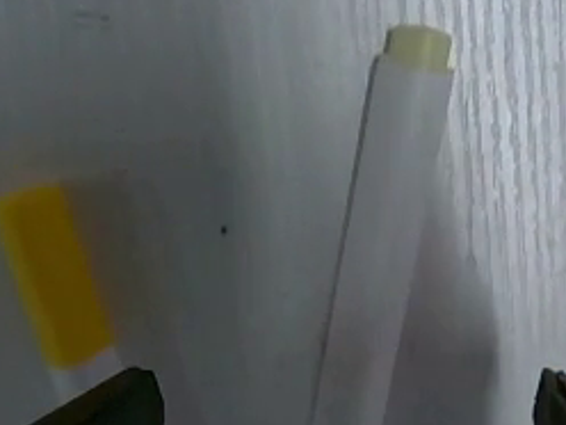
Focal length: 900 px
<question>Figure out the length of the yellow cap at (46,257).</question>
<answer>Around 3.1 centimeters.</answer>
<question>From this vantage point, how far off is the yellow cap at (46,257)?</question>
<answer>Around 15.3 centimeters.</answer>
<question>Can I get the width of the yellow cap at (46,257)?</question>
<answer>Around 1.2 centimeters.</answer>
